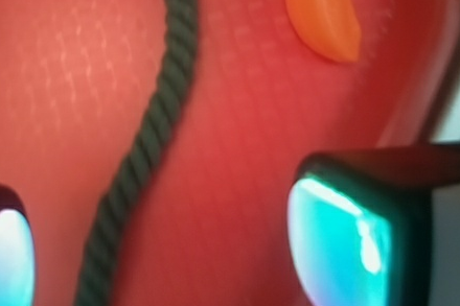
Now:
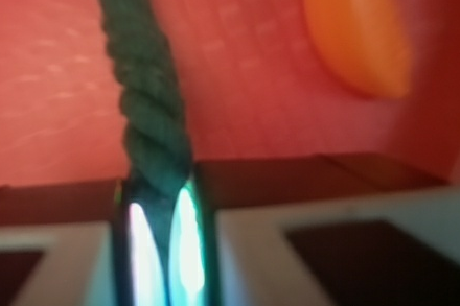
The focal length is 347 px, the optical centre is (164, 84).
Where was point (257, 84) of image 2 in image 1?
[246, 46]
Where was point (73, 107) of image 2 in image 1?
[110, 53]
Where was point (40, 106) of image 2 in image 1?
[86, 51]
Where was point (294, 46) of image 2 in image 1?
[275, 21]
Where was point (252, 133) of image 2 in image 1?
[240, 81]
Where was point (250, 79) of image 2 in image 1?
[241, 43]
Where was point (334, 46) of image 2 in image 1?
[302, 20]
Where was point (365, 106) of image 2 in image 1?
[326, 68]
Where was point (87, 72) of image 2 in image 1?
[122, 29]
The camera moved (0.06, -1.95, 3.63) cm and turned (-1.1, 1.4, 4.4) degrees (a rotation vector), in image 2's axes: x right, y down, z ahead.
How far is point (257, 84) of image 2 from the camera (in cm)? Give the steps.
Match in image 1: (246, 46)
Lens distortion: small
With the camera's turn undone = (246, 46) rotated by (1.1, -1.4, -4.4) degrees = (234, 34)
Disparity in y = 34 − 84 = -50 px
Pixels from centre = 34 − 84 = -50 px
Depth = (focal length × move down − pixels from centre × move ahead) / disparity = (347 × (-1.95) − (-50) × 3.63) / (-50) = (-676.65 − (-181.5)) / (-50) = -495.15 / (-50) = 9.9 cm
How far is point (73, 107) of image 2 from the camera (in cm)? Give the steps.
Match in image 1: (110, 53)
Lens distortion: small
With the camera's turn undone = (110, 53) rotated by (1.1, -1.4, -4.4) degrees = (99, 51)
Disparity in y = 51 − 107 = -56 px
Pixels from centre = 51 − 84 = -33 px
Depth = (focal length × move down − pixels from centre × move ahead) / disparity = (347 × (-1.95) − (-33) × 3.63) / (-56) = (-676.65 − (-119.79)) / (-56) = -556.86 / (-56) = 9.9 cm
